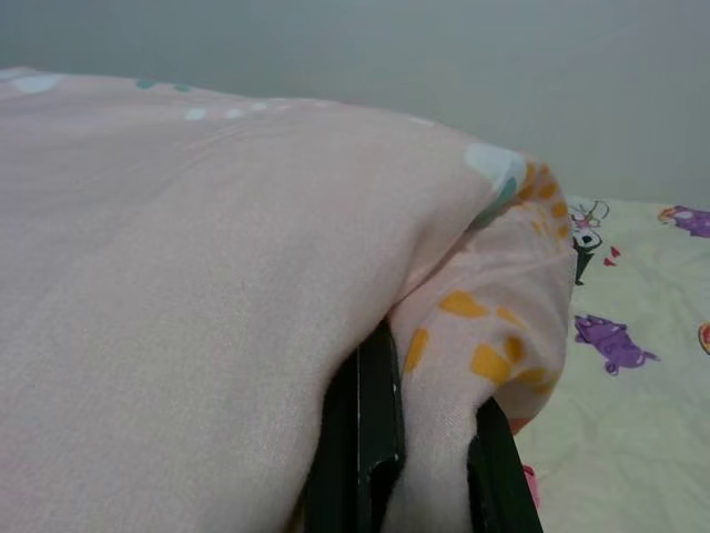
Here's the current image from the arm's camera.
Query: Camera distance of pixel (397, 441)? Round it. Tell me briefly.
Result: 0.06 meters, roughly.
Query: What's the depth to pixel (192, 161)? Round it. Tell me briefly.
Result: Approximately 0.12 meters.
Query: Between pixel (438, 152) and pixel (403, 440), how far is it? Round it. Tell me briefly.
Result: About 0.07 meters.
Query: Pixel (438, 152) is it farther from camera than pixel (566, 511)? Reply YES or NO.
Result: NO
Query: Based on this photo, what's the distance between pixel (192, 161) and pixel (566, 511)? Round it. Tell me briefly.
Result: Just about 0.47 meters.
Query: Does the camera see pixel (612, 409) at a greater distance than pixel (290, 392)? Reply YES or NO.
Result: YES
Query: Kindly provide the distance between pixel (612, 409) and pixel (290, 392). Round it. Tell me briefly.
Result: Just about 0.59 meters.
